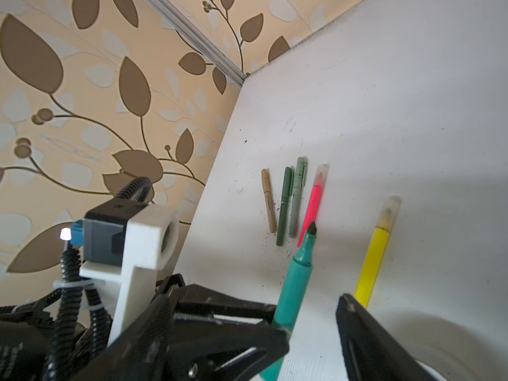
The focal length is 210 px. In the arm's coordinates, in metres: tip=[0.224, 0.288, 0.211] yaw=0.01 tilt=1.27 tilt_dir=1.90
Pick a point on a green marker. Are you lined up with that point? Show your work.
Green marker: at (296, 283)
Going straight down, the gripper lands at: (401, 335)
Offset right in the image ≈ -0.010 m
Offset up in the image ≈ 0.021 m
Image right, in the arm's axes = (cos(yaw), sin(yaw)) = (cos(0.01), sin(0.01)) = (1.000, 0.010)
Image up, in the arm's axes = (-sin(yaw), cos(yaw)) = (-0.010, 1.000)
Move = offset right · image right + offset up · image up = -0.010 · (1.000, 0.010) + 0.021 · (-0.010, 1.000) = (-0.010, 0.021) m
New position = tip + move = (0.224, 0.288) + (-0.010, 0.021) = (0.214, 0.309) m
Length of the move = √((-0.010)² + 0.021²) = 0.023 m
Lined up (within 0.02 m)? 0.023 ≥ 0.02, so no
